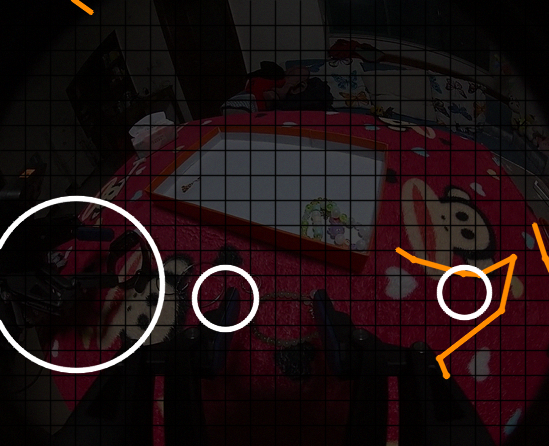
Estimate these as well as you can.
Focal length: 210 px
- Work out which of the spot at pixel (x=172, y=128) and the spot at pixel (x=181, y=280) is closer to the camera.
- The spot at pixel (x=181, y=280)
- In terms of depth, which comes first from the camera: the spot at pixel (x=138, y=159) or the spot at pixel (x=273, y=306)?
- The spot at pixel (x=273, y=306)
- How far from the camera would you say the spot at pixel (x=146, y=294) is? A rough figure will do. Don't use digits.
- One hundred eighty-eight millimetres
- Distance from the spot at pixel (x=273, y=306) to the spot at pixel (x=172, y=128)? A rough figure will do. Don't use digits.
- Five hundred eight millimetres
